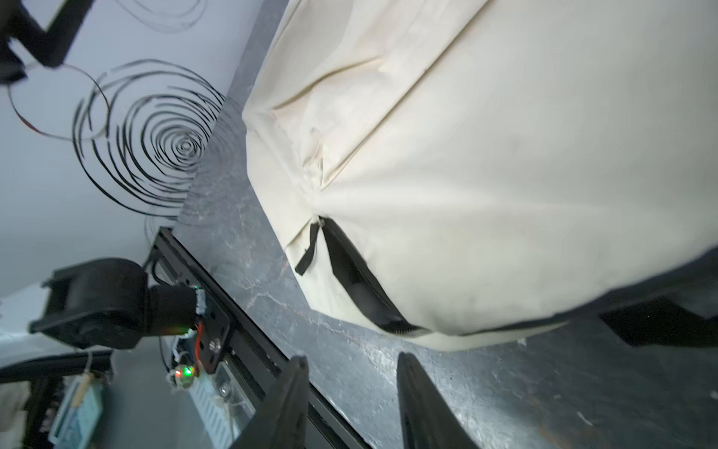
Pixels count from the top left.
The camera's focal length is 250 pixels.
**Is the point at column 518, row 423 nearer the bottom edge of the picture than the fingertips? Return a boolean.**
true

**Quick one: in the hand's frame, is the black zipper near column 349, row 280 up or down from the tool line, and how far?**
down: 3.3cm

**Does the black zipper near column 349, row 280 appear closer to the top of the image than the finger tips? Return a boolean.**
true

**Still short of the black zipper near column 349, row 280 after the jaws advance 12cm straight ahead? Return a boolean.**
false

